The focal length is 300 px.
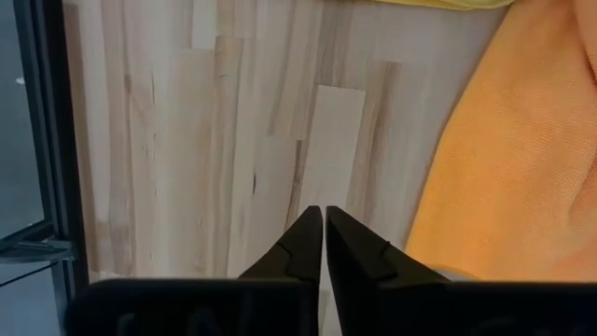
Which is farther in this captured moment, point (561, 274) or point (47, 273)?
point (47, 273)

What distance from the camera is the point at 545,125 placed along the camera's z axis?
8.73 inches

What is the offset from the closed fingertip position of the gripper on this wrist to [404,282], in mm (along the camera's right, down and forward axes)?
(10, 2, -52)

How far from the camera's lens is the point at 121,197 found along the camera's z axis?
32.7 centimetres

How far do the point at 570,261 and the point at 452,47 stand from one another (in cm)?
19.1

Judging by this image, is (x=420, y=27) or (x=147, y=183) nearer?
(x=420, y=27)

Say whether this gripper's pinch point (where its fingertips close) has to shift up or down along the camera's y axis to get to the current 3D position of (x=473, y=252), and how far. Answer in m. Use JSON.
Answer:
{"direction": "down", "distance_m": 0.050}

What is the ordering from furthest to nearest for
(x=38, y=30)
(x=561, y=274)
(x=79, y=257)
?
1. (x=79, y=257)
2. (x=38, y=30)
3. (x=561, y=274)

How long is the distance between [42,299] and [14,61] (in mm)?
279

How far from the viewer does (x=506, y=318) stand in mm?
36

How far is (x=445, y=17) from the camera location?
23.2 centimetres

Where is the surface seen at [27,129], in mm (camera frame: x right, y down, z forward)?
(-292, -45, 319)

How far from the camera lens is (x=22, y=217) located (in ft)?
1.146

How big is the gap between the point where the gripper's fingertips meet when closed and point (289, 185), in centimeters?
18.3

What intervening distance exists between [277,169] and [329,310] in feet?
0.532

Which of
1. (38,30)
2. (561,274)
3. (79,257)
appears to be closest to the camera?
(561,274)

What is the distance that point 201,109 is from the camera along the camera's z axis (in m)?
0.286

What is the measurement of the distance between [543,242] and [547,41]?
15.0 centimetres

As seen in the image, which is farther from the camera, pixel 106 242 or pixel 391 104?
pixel 106 242

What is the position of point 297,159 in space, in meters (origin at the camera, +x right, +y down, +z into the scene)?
(-0.003, -0.011, 0.283)

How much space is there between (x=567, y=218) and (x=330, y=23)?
23.9 cm

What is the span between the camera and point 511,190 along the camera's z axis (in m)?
0.239

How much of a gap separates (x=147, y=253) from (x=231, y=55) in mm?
237

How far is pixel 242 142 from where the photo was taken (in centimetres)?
28.8

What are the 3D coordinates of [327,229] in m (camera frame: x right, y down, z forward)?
(0.009, 0.019, 0.096)

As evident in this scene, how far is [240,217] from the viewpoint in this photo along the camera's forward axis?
30.9 cm

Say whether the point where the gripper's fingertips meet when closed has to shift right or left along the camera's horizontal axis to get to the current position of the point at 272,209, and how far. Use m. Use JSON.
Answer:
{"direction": "left", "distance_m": 0.038}
